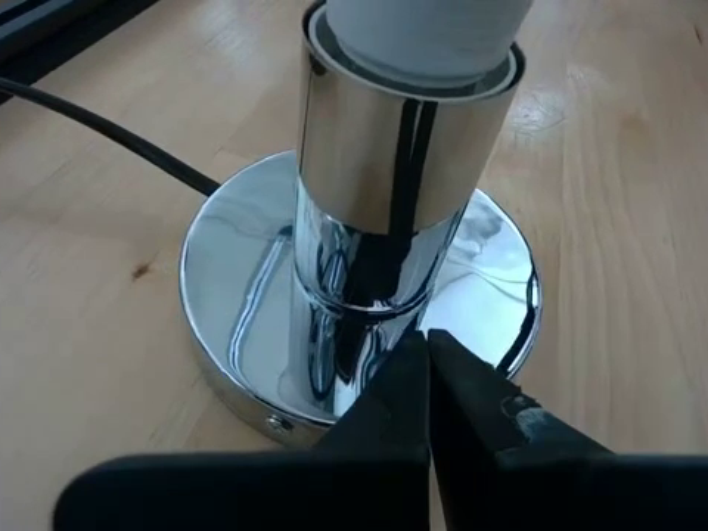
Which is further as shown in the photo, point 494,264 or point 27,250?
point 27,250

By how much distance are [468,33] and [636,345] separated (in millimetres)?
173

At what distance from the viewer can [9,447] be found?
0.154 m

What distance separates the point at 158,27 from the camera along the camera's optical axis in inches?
12.08

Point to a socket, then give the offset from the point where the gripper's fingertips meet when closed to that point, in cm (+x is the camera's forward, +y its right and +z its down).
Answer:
(401, 221), offset (-2.1, -0.8, -2.8)

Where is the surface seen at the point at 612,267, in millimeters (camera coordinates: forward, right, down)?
(214, 120, 1)

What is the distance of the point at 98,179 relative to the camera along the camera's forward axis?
22.6 centimetres

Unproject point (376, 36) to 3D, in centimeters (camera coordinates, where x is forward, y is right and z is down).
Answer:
(6.7, 0.3, -3.2)

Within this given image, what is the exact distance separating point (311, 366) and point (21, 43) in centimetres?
25.2

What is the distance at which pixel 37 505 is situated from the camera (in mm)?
145

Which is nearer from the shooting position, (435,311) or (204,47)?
(435,311)

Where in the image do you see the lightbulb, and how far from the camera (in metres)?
[415, 36], 0.065 metres

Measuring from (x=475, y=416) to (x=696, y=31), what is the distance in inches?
18.12

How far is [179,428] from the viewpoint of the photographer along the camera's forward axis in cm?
16.0

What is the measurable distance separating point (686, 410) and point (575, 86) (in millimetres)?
219

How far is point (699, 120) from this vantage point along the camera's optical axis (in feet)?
0.974

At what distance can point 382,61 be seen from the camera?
2.70 inches

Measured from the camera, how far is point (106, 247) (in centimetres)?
20.4

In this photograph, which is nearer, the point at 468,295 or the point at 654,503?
the point at 654,503
